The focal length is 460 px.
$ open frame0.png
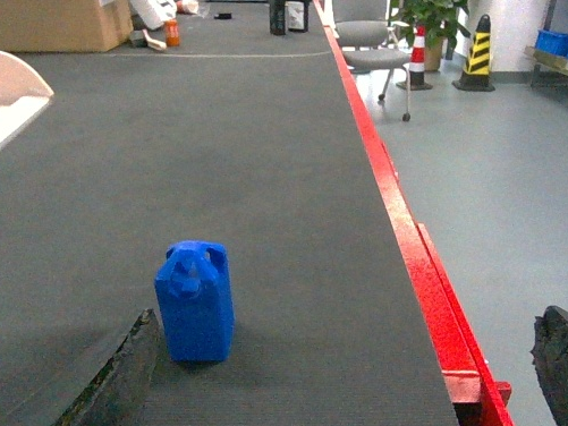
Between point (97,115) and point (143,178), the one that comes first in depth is point (143,178).
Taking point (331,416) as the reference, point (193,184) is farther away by 32.6 centimeters.
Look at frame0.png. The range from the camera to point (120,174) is 67.8 centimeters.
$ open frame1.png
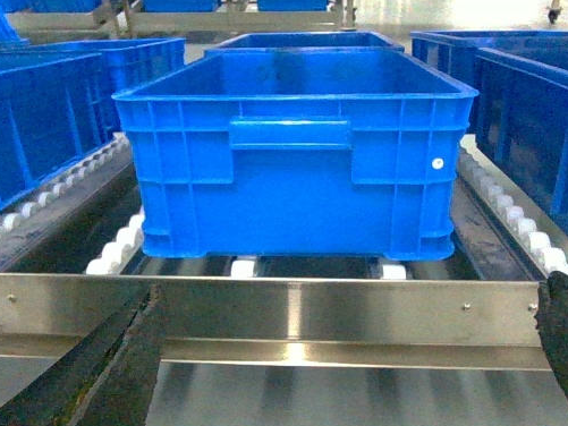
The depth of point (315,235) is 43.8 centimeters.
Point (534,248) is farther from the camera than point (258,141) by 9.2 centimeters.
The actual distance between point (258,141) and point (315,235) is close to 11.1 centimeters.
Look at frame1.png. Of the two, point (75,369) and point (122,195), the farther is point (122,195).
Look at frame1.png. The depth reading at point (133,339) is 8.3 centimeters.
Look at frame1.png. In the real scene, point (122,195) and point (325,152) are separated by 37.1 centimeters, point to point.
